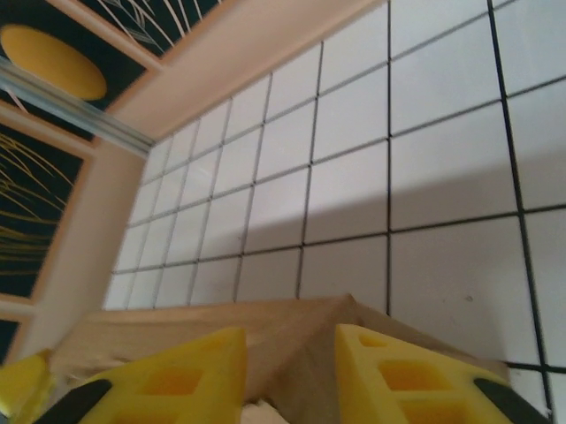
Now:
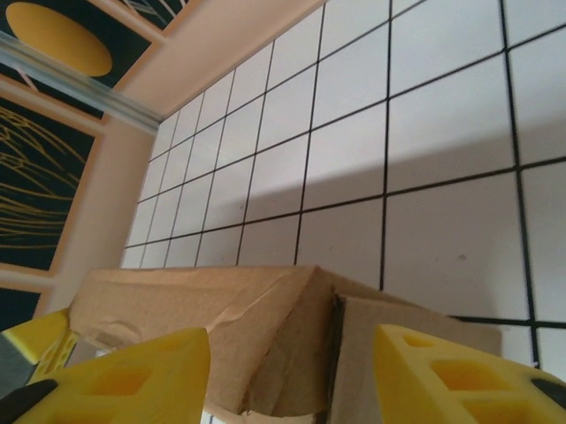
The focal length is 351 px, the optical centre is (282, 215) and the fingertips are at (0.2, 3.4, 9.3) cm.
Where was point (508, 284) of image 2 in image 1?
[516, 328]
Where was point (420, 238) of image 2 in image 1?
[426, 278]
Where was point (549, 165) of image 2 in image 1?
[551, 212]
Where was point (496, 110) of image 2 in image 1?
[497, 155]
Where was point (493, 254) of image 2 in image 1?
[500, 297]
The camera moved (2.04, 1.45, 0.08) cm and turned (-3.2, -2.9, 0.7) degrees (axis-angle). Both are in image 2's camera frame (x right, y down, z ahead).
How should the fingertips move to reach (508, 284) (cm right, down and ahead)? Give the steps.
In image 1: (516, 328)
Lens distortion: small
Without the rotation = (516, 328) rotated by (3.2, 2.9, -0.7) degrees = (540, 307)
Shift in x = 540 − 508 = 32 px
Pixels from centre = 540 − 282 = 258 px
Depth = (focal length × move right − pixels from centre × move ahead) / shift = (351 × 2.04 − 258 × 0.08) / 32 = (716.04 − 20.64) / 32 = 695.4 / 32 = 21.7 cm
Right of the camera = (x − centre x) × depth / focal length = (508 − 282) × 21.7 / 351 = 14.0 cm
Down from the camera = (y − centre y) × depth / focal length = (284 − 215) × 21.7 / 351 = 4.3 cm
Offset = (right, down, depth) − fingertips = (14.0, 4.3, 21.7) − (0.2, 3.4, 9.3) = (13.8, 0.9, 12.4) cm
If I closed now, would that point be between the fingertips? no
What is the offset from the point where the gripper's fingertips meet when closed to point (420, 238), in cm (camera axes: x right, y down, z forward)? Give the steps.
In image 1: (426, 278)
Lens distortion: small
Without the rotation = (426, 278) rotated by (3.2, 2.9, -0.7) degrees = (447, 257)
Shift in x = 447 − 420 = 27 px
Pixels from centre = 447 − 282 = 165 px
Depth = (focal length × move right − pixels from centre × move ahead) / shift = (351 × 2.04 − 165 × 0.08) / 27 = (716.04 − 13.2) / 27 = 702.84 / 27 = 26.0 cm
Right of the camera = (x − centre x) × depth / focal length = (420 − 282) × 26.0 / 351 = 10.2 cm
Down from the camera = (y − centre y) × depth / focal length = (238 − 215) × 26.0 / 351 = 1.7 cm
Offset = (right, down, depth) − fingertips = (10.2, 1.7, 26.0) − (0.2, 3.4, 9.3) = (10.0, -1.7, 16.7) cm
If I closed now, would that point be between the fingertips? no
